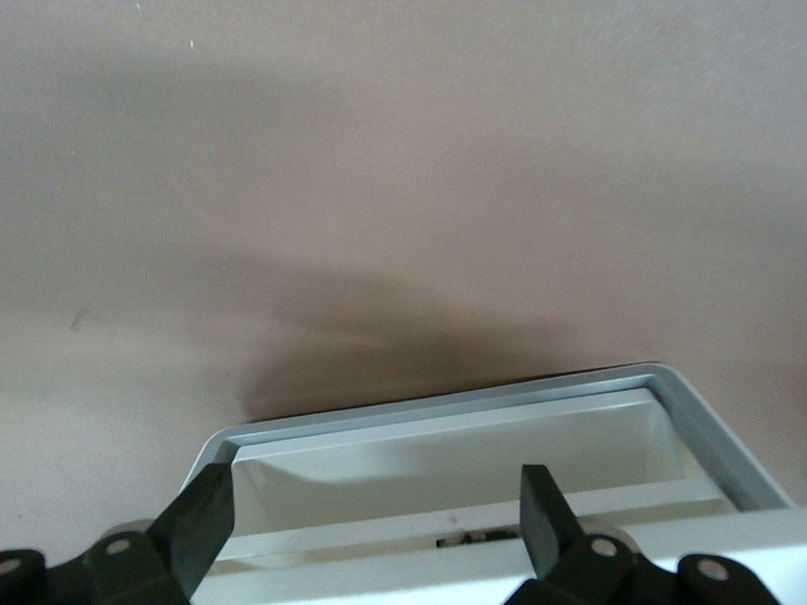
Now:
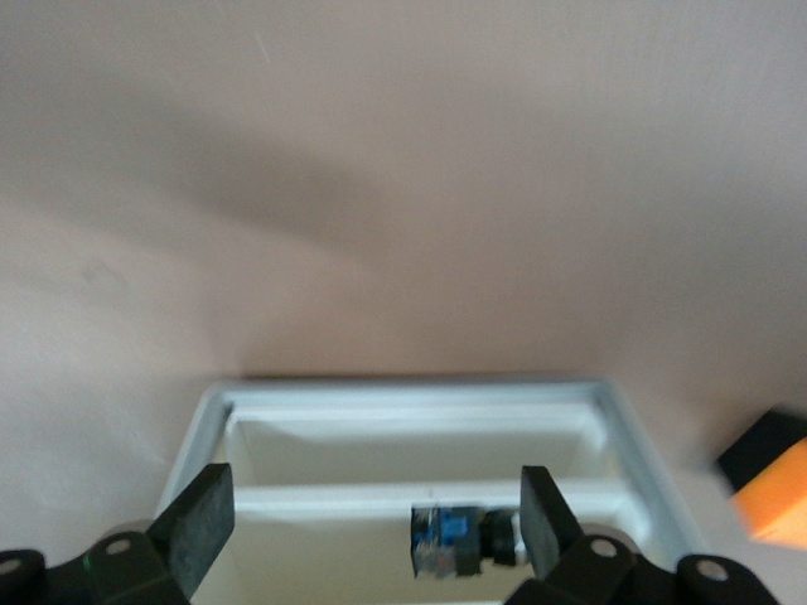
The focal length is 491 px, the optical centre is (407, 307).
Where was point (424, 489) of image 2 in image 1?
[446, 515]
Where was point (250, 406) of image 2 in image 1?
[254, 446]
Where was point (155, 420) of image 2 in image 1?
[171, 483]
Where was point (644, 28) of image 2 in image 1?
out of view
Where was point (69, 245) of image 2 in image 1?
[55, 295]
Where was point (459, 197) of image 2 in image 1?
[434, 168]
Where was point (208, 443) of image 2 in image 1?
hidden
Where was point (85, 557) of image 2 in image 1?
on the gripper
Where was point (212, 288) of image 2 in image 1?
[199, 320]
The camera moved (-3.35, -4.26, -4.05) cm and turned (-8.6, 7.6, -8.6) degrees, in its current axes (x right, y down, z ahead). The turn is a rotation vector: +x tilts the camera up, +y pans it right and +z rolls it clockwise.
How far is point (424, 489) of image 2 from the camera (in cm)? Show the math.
Same point in image 1: (446, 515)
Lens distortion: small
Without the rotation = (446, 515) rotated by (8.6, -7.6, 8.6) degrees = (356, 432)
Parallax in x = 356 - 424 = -68 px
Pixels from centre = 356 - 407 = -51 px
Depth = (focal length × move right - pixels from centre × move ahead) / parallax = (491 × (-3.35) - (-51) × (-4.05)) / (-68) = (-1644.85 - 206.55) / (-68) = -1851.4 / (-68) = 27.2 cm
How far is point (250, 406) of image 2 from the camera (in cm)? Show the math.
Same point in image 1: (254, 446)
Lens distortion: small
Without the rotation = (254, 446) rotated by (8.6, -7.6, 8.6) degrees = (170, 345)
Parallax in x = 170 - 250 = -80 px
Pixels from centre = 170 - 407 = -237 px
Depth = (focal length × move right - pixels from centre × move ahead) / parallax = (491 × (-3.35) - (-237) × (-4.05)) / (-80) = (-1644.85 - 959.85) / (-80) = -2604.7 / (-80) = 32.6 cm
